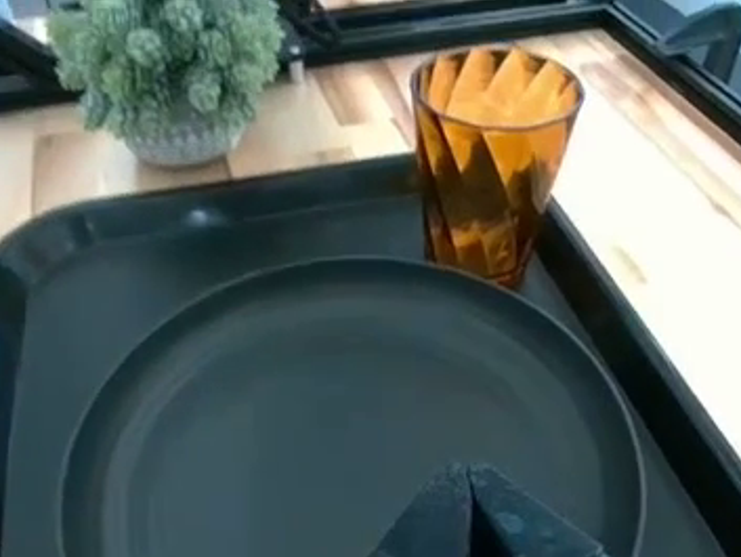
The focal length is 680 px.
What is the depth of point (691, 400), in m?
0.339
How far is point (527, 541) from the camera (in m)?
0.077
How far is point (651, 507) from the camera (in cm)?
32.1
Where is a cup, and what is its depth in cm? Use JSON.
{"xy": [498, 97], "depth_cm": 39.6}
